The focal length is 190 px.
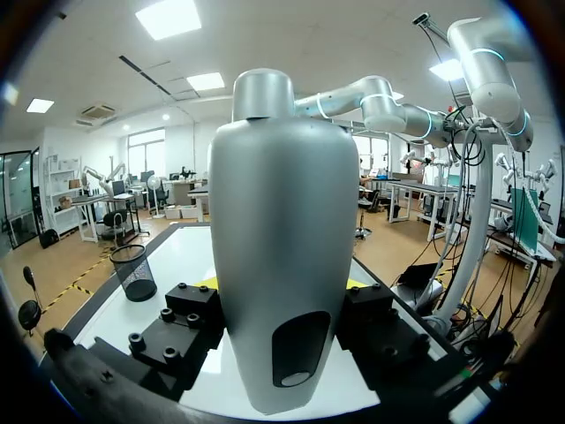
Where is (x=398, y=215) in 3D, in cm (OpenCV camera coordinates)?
(242.1, 18.3, 332.3)

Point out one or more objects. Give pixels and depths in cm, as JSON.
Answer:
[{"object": "grey inspection probe", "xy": [282, 266], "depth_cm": 5.9}]

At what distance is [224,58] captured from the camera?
6.420 feet

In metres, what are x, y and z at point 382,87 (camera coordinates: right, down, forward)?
(0.305, -0.358, 0.419)

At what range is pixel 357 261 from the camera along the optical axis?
1.450 ft

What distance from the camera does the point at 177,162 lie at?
15.750 feet

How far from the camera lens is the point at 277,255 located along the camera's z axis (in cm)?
5.9

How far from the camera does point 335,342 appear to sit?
0.205 m

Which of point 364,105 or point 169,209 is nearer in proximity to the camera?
point 364,105

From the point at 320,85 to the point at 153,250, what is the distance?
12.404ft

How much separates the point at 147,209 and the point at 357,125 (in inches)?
257.31

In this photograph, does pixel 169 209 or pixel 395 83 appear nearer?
pixel 395 83

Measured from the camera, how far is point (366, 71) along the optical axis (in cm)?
222.9

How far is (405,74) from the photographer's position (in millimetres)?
1981

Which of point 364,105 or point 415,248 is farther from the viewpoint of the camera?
point 415,248

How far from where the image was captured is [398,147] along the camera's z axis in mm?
4630

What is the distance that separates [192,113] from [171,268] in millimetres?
4872

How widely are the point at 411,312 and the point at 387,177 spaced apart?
4.357 meters
